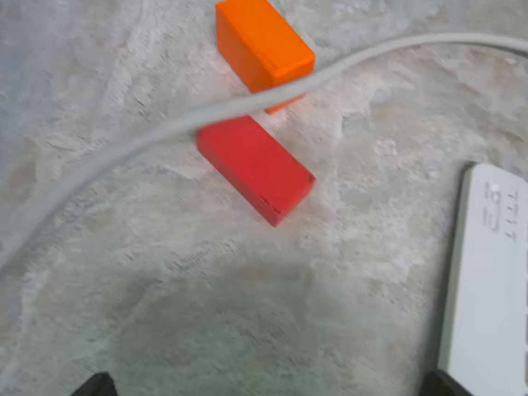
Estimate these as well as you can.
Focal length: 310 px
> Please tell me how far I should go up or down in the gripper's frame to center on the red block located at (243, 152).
Up: 4.0 centimeters
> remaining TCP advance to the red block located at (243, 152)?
Around 9.4 centimeters
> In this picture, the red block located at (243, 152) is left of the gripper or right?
Left
